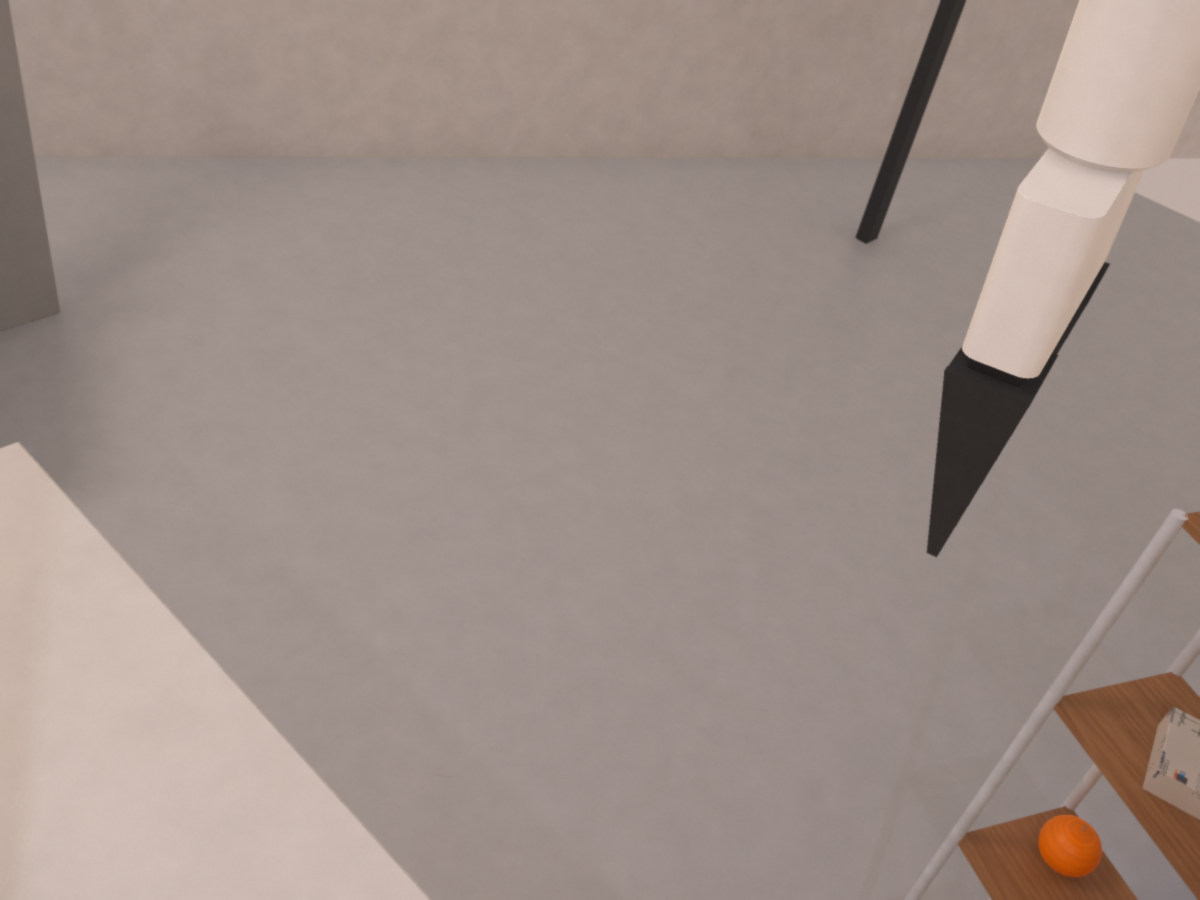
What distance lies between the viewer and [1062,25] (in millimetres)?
3646

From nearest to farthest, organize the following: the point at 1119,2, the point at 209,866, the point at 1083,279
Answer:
the point at 1119,2, the point at 1083,279, the point at 209,866

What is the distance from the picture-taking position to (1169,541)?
88.5cm

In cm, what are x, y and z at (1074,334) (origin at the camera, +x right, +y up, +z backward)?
(130.5, 31.8, -304.8)

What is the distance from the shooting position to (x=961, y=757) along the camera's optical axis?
6.115ft

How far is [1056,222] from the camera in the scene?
327 mm

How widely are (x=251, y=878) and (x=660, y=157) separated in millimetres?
3100

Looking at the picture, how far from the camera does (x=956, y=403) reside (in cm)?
38.0

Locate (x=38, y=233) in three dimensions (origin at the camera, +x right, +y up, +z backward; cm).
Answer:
(-112.5, 43.4, -221.9)

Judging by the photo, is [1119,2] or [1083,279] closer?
[1119,2]

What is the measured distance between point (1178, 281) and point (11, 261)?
3.199 meters

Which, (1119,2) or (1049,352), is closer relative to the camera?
(1119,2)

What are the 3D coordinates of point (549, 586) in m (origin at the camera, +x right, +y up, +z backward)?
(-0.091, -0.246, -2.000)

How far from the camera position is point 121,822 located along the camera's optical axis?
2.025ft

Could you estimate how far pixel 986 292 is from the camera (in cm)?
35.3

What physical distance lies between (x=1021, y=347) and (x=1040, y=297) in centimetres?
1.9

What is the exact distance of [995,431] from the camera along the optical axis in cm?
37.9

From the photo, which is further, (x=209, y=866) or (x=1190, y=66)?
(x=209, y=866)

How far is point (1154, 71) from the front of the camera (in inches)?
12.67

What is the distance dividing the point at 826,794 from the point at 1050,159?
1.565m

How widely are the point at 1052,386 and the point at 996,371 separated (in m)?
2.660

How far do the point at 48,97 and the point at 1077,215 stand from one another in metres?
2.965

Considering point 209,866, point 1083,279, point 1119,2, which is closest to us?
point 1119,2
